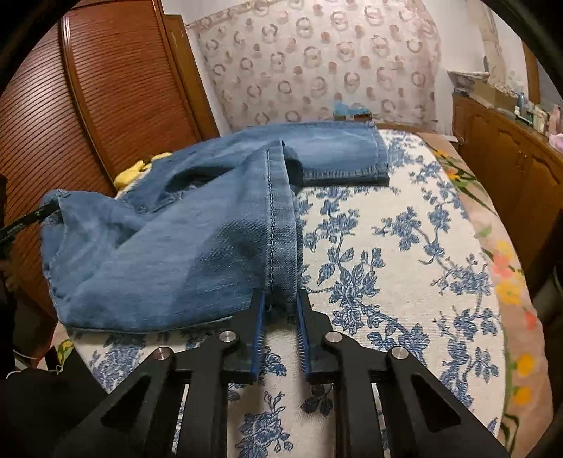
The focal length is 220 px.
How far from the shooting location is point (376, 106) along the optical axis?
150.5 cm

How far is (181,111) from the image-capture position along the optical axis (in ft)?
3.500

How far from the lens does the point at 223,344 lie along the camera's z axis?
6.8cm

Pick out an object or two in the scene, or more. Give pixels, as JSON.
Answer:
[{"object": "blue-flowered white cloth", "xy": [387, 247]}, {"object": "jeans", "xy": [158, 253]}]

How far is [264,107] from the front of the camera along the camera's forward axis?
1.805m

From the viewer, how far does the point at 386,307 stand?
10.5 centimetres

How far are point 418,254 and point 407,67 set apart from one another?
1.953m

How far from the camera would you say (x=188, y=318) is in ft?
0.371

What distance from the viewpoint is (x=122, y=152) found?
76.4cm

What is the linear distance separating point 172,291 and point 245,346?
0.071 m

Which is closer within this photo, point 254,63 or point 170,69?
point 170,69

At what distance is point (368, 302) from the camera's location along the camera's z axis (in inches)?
4.35

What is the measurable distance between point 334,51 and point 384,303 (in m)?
1.961

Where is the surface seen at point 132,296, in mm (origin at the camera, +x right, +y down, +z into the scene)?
(-100, 42, 120)

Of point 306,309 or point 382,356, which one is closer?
point 382,356

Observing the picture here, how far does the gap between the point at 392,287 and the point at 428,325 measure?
3.2 cm

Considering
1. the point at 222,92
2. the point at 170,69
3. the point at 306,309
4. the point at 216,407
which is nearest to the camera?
the point at 216,407

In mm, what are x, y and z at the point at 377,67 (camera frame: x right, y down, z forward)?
(782, -1348, 1272)
